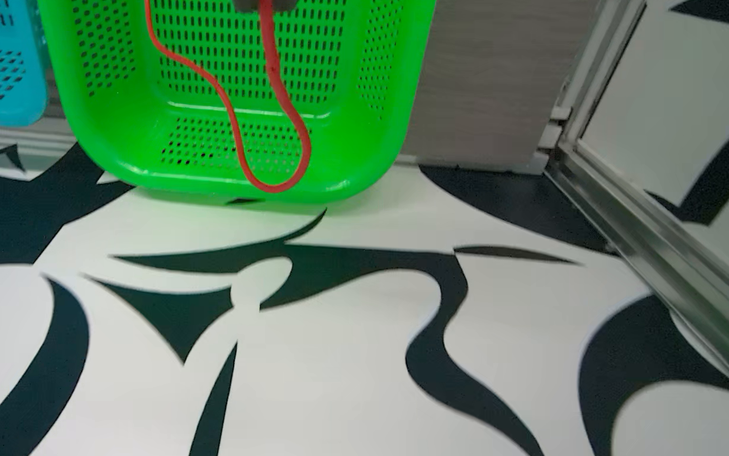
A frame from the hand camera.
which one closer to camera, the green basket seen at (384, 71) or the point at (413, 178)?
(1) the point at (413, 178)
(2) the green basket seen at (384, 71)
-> (2) the green basket seen at (384, 71)
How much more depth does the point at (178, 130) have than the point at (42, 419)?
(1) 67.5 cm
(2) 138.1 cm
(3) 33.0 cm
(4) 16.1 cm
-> (4) 16.1 cm
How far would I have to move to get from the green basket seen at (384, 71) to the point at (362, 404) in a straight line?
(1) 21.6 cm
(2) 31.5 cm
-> (1) 21.6 cm
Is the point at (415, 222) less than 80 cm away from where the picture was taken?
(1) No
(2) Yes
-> (2) Yes
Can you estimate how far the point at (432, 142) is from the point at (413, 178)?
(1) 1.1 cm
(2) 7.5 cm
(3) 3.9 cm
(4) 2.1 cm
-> (3) 3.9 cm
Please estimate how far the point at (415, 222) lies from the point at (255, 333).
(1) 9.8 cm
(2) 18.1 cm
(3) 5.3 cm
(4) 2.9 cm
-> (2) 18.1 cm
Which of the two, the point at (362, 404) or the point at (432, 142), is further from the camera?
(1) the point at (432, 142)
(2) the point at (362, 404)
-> (1) the point at (432, 142)
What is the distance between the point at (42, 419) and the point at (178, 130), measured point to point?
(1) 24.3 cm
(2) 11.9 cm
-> (1) 24.3 cm
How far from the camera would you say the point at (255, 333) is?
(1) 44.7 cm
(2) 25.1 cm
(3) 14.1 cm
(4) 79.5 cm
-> (2) 25.1 cm
